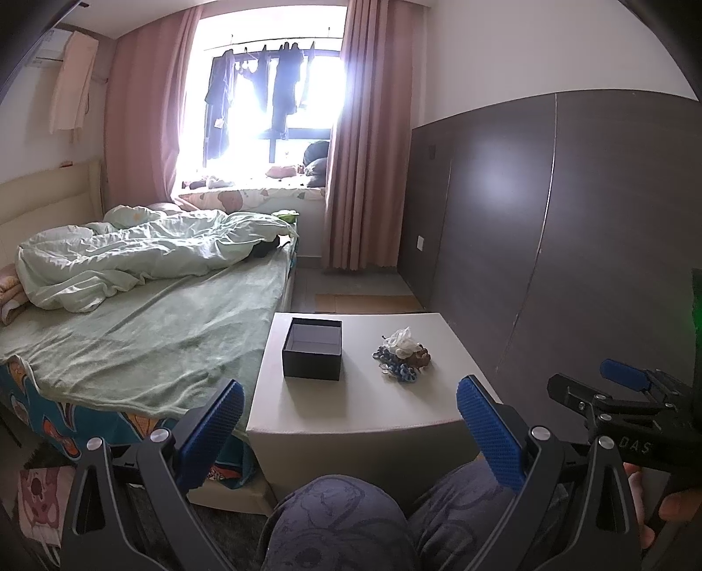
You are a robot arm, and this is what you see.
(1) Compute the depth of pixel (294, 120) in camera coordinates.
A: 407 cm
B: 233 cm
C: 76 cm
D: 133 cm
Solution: B
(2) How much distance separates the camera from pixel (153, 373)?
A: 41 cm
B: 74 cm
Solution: A
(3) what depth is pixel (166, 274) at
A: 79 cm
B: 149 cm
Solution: A
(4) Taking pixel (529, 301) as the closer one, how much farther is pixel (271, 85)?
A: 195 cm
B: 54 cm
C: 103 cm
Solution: C
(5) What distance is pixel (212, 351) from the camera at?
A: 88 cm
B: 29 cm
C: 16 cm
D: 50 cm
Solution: D
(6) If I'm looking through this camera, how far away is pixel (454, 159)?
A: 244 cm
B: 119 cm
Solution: B
